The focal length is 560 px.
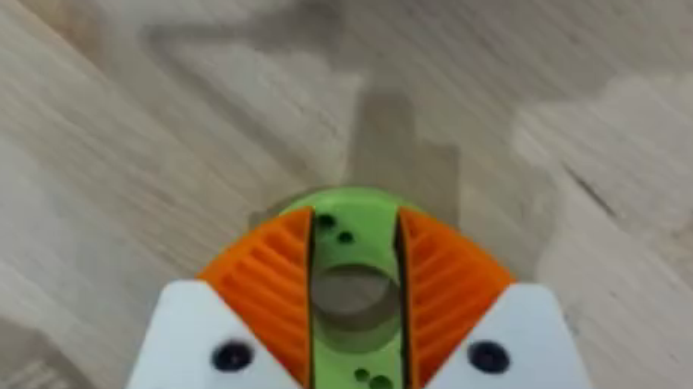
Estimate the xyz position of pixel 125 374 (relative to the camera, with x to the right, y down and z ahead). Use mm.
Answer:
(-97, 79, 241)

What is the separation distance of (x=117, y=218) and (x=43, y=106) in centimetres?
5.1

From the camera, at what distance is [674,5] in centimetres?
20.1

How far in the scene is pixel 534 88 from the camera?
209 millimetres

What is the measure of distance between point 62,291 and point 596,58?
232 millimetres

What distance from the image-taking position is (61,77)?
21.3 centimetres

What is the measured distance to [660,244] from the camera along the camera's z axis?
8.71 inches

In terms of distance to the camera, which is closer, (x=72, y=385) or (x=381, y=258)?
(x=381, y=258)

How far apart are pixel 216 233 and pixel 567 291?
5.73 inches

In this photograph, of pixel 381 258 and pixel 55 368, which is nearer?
pixel 381 258

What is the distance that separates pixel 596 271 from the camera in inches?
8.83

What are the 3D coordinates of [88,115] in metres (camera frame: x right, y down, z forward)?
(-0.100, -0.030, 0.215)

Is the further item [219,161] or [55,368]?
[55,368]

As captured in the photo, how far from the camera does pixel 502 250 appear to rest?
0.223 m

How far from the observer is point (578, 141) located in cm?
21.3

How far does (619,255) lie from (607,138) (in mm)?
48

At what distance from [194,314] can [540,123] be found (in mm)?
144

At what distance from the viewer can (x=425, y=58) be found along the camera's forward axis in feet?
0.680

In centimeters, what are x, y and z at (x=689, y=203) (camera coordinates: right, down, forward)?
(13.4, 0.4, 21.7)

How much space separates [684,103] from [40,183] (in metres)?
0.251

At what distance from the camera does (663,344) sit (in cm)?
23.1
